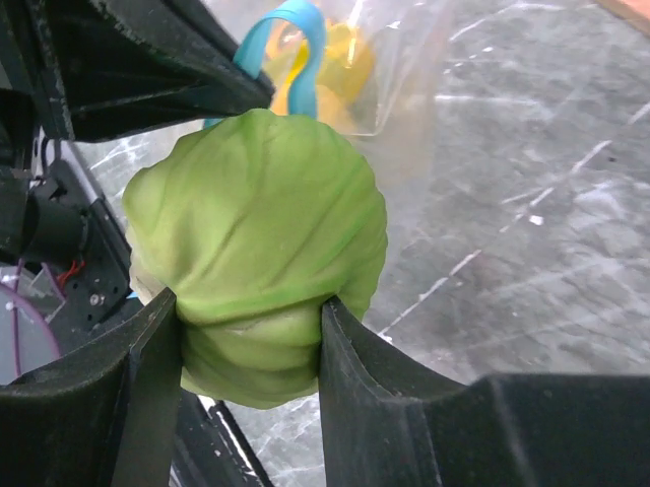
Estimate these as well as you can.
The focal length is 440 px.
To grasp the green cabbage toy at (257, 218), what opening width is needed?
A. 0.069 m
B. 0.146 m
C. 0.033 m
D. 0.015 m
A. 0.069 m
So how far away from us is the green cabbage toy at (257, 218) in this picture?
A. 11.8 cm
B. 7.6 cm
A. 11.8 cm
